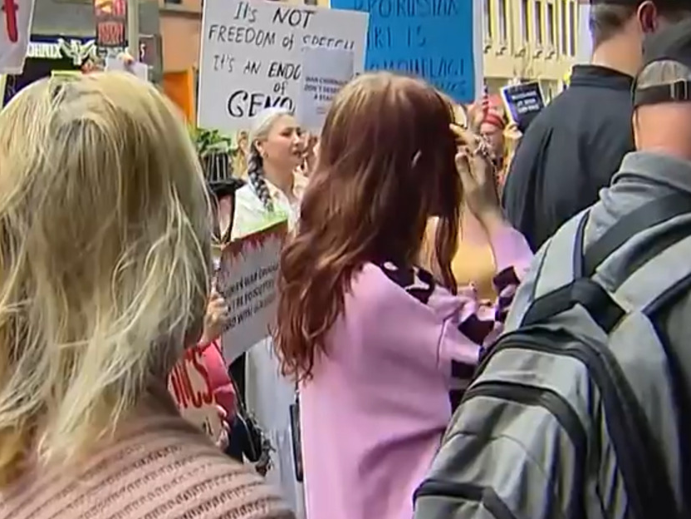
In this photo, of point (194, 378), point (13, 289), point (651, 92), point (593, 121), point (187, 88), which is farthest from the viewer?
point (187, 88)

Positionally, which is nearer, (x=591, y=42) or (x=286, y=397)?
(x=591, y=42)

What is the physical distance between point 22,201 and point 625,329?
0.80 metres

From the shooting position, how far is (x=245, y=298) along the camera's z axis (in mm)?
5027

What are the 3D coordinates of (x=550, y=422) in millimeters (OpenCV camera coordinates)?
(263, 209, 1915)

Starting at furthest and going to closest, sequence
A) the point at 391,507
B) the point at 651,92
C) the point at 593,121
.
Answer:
the point at 593,121
the point at 391,507
the point at 651,92

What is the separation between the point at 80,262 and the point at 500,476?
61 centimetres

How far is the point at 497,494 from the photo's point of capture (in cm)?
191

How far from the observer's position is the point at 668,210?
82.7 inches

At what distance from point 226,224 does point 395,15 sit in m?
2.90

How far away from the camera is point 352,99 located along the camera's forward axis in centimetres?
334

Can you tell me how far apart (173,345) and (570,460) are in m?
0.52

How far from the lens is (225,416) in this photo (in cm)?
487

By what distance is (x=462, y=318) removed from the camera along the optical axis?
3.15 metres

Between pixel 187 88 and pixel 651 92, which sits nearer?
pixel 651 92

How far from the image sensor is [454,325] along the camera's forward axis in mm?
3126

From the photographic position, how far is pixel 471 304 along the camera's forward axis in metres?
3.18

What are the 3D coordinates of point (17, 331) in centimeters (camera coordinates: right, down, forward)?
(-41, 9, 184)

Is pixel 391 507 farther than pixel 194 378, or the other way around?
pixel 194 378

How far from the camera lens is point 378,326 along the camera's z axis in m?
3.13

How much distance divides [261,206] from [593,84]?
345cm

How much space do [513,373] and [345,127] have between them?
4.61ft

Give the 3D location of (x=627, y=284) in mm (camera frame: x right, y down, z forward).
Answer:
(380, 34, 2027)
